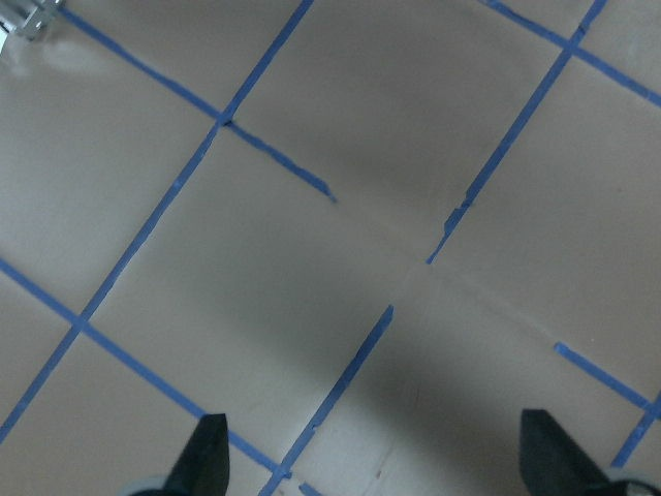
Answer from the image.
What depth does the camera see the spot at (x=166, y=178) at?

0.469 m

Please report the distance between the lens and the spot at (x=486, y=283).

0.443 m

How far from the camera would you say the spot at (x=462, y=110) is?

0.455 m

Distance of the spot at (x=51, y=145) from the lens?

0.479 m

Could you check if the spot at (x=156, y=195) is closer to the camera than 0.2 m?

nope

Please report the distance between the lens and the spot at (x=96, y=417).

0.459 m

